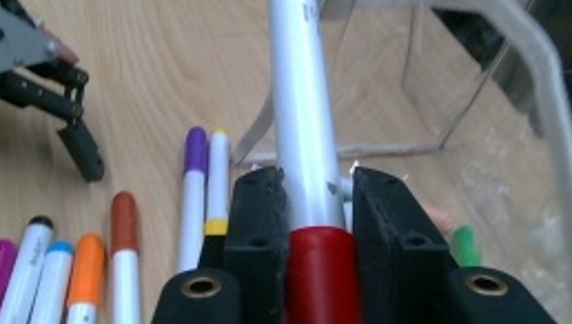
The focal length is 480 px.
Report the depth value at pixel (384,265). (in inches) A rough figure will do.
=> 3
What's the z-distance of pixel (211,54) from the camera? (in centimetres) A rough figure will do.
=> 45
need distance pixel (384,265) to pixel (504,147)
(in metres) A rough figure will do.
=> 0.45
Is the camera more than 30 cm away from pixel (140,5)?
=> Yes
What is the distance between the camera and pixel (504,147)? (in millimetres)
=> 476
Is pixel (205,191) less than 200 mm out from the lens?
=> No
